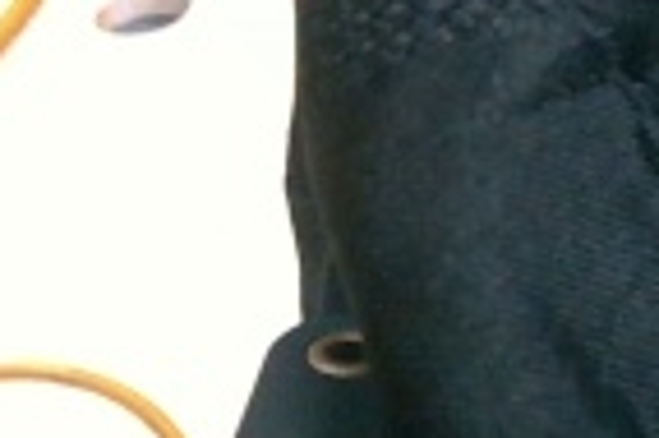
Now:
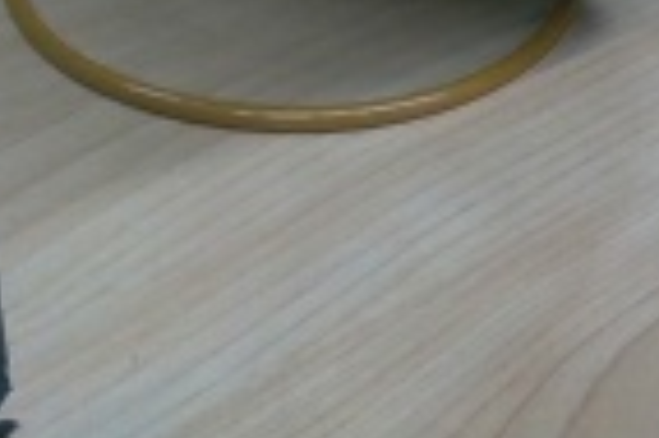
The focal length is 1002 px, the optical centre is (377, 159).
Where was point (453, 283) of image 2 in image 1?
out of view
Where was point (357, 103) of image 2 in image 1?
out of view
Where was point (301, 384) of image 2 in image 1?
out of view
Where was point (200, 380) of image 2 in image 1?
out of view
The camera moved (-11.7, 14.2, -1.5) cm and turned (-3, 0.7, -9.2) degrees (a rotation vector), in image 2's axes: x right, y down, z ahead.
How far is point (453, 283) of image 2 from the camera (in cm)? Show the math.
Match in image 1: out of view, so can't triangulate
Estimated depth ≈ 19.4 cm
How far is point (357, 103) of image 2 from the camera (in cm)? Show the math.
Match in image 1: out of view, so can't triangulate
Estimated depth ≈ 22.7 cm
